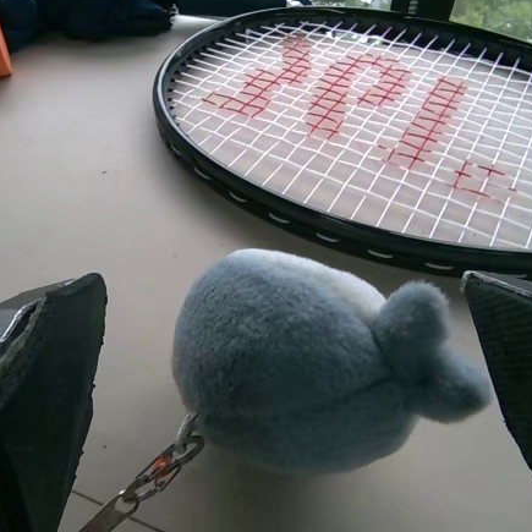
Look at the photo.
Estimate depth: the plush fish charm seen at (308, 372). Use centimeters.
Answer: 11.2cm from the camera.
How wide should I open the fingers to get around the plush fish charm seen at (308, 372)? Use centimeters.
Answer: Approximately 5.1cm.
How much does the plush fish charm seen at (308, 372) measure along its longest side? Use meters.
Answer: I'd say 0.078m.
